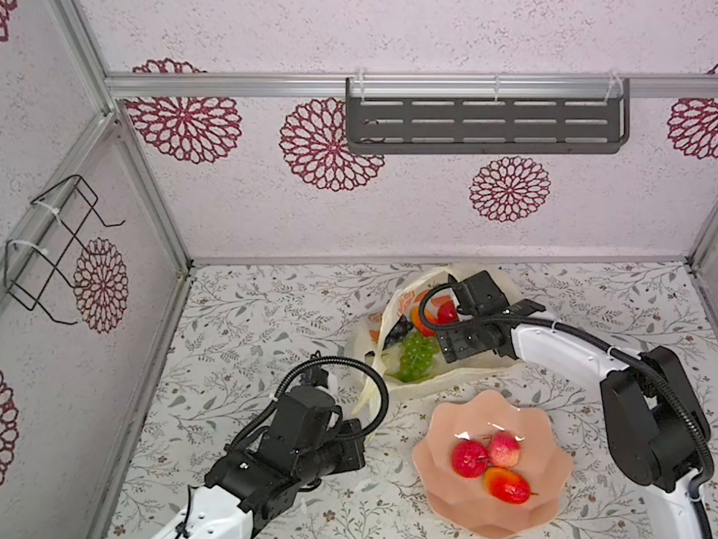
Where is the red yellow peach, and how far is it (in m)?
(506, 450), 0.885 m
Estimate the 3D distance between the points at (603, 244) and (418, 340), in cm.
52.5
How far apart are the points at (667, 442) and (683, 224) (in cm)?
79.3
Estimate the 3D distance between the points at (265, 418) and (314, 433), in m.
0.059
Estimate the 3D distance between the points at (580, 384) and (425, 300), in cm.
32.0
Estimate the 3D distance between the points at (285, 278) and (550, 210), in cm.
60.2
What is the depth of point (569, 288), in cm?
119.8
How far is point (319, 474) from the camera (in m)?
0.688
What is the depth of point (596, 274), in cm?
122.2
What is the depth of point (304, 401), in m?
0.630
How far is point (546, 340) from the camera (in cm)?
68.8
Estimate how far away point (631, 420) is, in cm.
56.2
